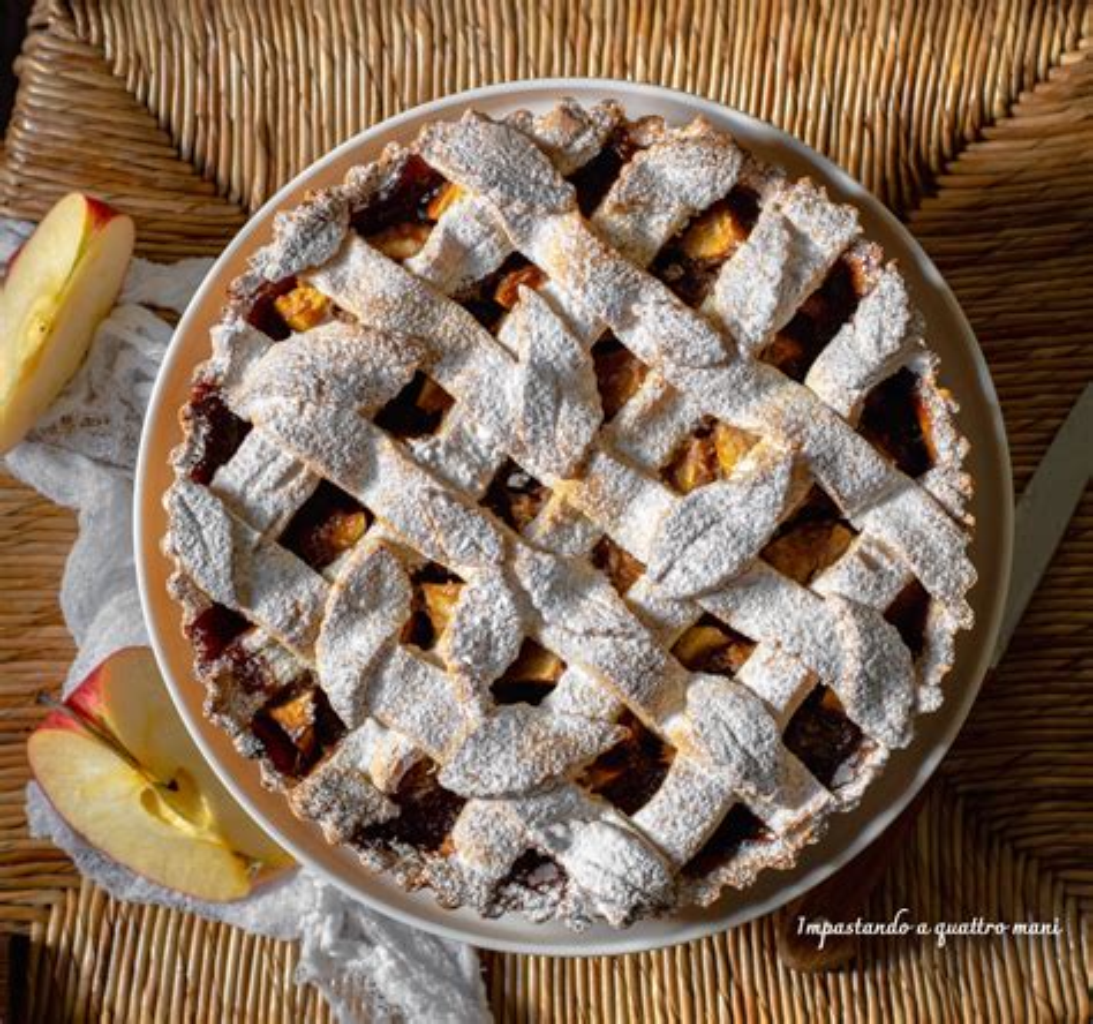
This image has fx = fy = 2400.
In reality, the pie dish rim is 245 millimetres wide.
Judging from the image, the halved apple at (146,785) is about 79 millimetres long.
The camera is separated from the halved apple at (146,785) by 715 millimetres.
